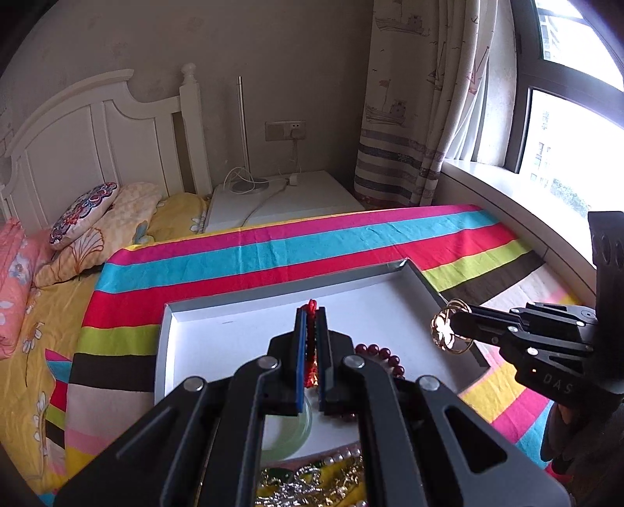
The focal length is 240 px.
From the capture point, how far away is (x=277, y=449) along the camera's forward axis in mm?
134

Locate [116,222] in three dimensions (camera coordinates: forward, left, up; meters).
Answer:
(0.599, 0.648, 0.115)

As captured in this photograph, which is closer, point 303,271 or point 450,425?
point 450,425

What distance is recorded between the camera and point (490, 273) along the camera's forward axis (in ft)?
1.003

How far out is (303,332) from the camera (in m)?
0.101

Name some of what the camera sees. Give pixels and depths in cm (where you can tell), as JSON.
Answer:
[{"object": "red cord bracelet", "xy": [311, 353]}, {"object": "white tray", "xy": [242, 332], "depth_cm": 23.6}]

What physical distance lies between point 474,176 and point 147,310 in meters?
0.742

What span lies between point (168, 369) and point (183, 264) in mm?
181

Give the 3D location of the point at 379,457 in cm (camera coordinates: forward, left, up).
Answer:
(4.1, -1.6, -4.8)

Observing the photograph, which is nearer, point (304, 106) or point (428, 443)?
point (428, 443)

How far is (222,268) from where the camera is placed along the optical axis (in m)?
0.320

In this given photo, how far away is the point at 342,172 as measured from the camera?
111.2 centimetres

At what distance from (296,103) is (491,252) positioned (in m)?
0.917

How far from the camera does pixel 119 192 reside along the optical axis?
72.5 cm

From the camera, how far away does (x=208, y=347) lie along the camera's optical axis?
8.57 inches

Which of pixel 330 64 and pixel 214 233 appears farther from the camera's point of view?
pixel 330 64

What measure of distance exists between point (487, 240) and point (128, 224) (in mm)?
985

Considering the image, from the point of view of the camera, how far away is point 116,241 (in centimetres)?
56.2
